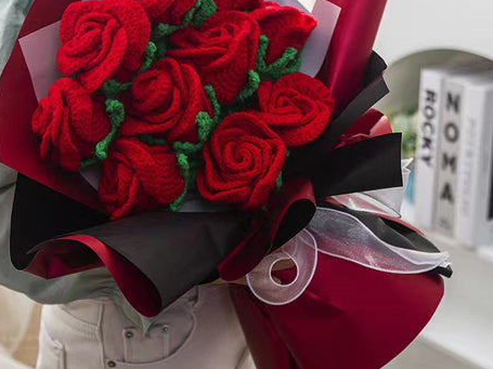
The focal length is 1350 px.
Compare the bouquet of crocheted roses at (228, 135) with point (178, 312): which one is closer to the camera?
bouquet of crocheted roses at (228, 135)
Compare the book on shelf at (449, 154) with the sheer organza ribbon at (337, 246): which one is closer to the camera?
sheer organza ribbon
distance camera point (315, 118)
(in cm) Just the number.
119.4
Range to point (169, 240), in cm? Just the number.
115.2
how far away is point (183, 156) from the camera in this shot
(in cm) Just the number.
117.0
